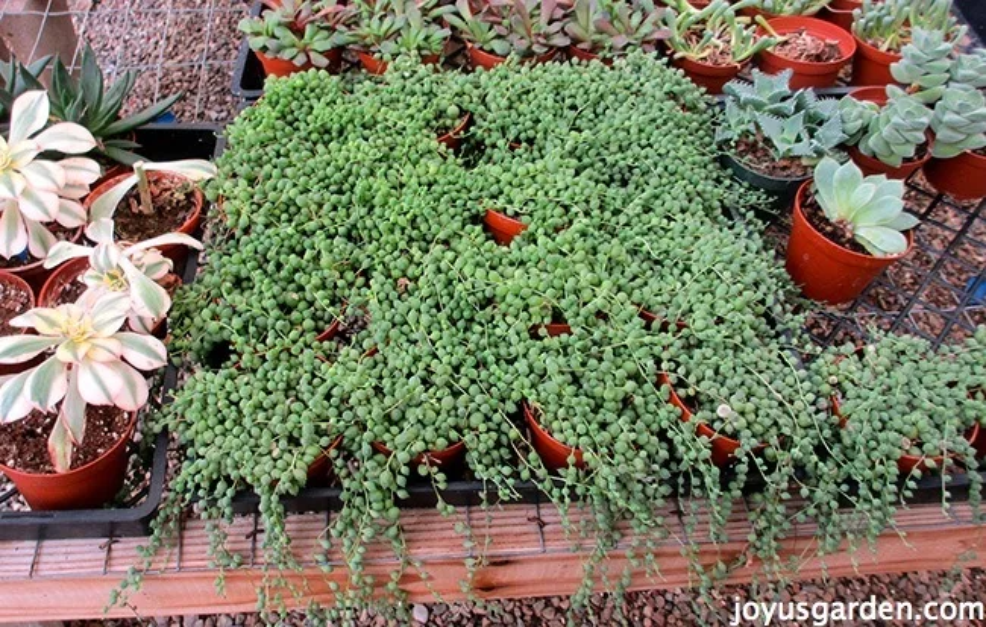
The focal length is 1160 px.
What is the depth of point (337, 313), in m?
0.949
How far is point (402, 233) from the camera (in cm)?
99.6
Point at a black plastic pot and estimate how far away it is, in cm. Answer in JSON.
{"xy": [766, 185], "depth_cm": 105.9}
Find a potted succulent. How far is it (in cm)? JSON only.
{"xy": [116, 274], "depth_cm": 90.1}
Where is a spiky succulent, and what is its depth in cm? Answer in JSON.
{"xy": [780, 117], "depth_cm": 108.8}
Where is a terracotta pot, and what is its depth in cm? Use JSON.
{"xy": [828, 261], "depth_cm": 99.9}
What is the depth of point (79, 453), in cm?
86.7
